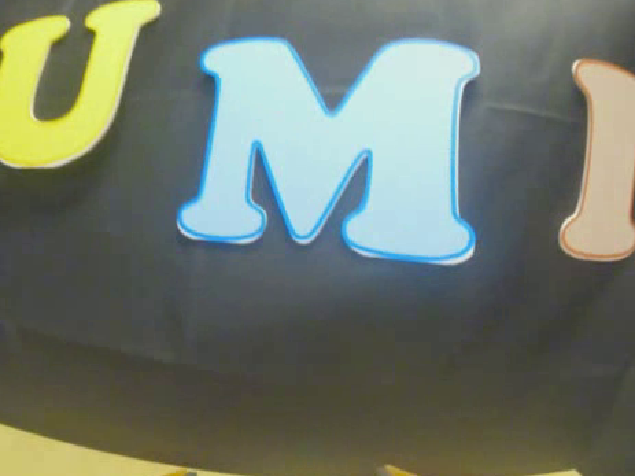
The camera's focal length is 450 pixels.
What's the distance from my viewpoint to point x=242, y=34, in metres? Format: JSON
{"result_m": 0.514}

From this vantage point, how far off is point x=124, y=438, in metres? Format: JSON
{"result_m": 0.502}

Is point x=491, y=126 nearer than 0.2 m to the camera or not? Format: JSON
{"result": false}

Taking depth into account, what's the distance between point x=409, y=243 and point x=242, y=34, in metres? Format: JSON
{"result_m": 0.367}

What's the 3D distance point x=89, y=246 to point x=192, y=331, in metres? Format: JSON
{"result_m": 0.183}

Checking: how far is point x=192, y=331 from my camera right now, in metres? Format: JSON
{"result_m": 0.503}

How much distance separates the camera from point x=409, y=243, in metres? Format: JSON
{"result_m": 0.493}

